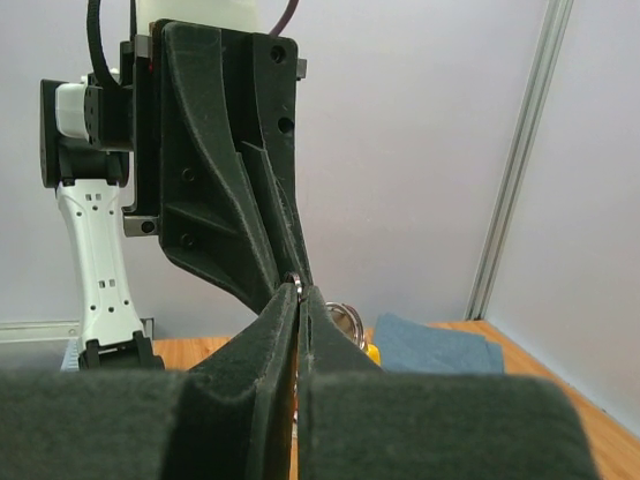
nearer to lens (the point at 633,269 / the point at 334,265)	the point at 633,269
nearer to lens (the point at 285,334 / the point at 309,51)	the point at 285,334
nearer to lens (the point at 220,395 / the point at 111,53)	the point at 220,395
point-to-point distance the point at 309,51–the point at 111,53	310 mm
the point at 388,64 depth estimate	806 mm
real distance the point at 388,64 to the point at 633,269	544 mm
